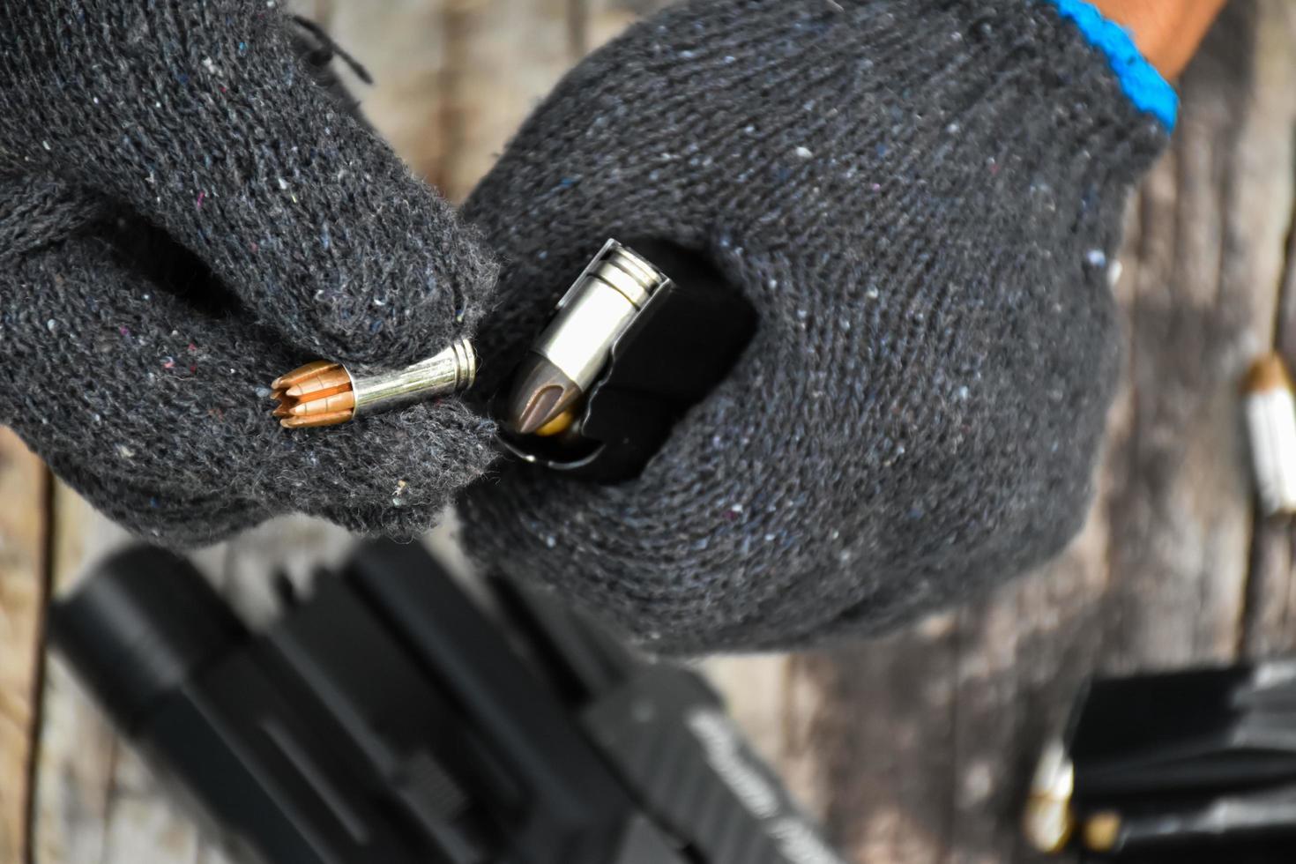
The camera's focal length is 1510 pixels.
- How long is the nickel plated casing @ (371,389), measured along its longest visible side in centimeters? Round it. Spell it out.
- Three centimetres.
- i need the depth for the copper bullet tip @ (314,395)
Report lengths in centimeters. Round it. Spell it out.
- Twenty centimetres.
